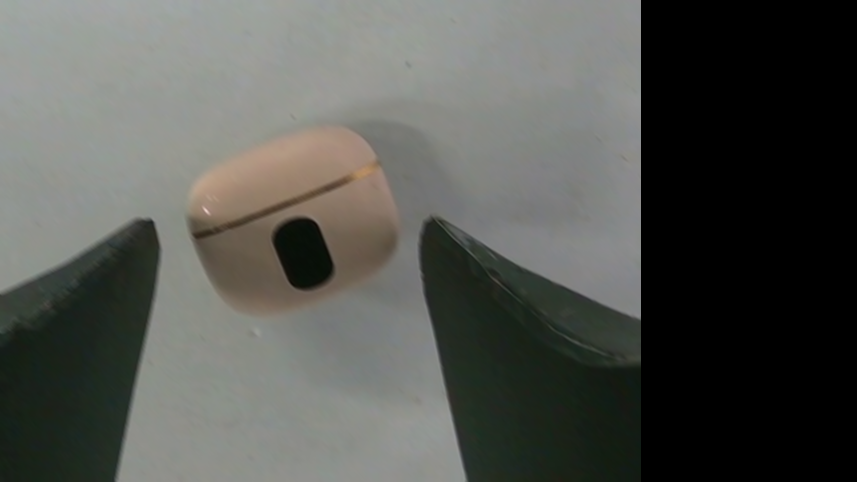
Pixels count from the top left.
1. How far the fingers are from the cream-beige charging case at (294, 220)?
Around 0.4 inches
